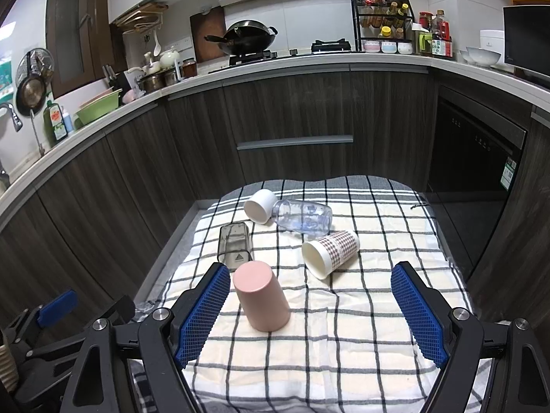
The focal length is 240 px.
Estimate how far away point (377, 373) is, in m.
0.266
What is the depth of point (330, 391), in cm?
25.3
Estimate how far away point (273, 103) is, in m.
1.046
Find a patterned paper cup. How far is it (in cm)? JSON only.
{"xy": [325, 253], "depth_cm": 39.5}
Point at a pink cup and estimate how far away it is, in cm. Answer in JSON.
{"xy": [262, 299], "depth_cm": 30.4}
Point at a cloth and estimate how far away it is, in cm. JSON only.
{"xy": [346, 369], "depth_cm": 27.9}
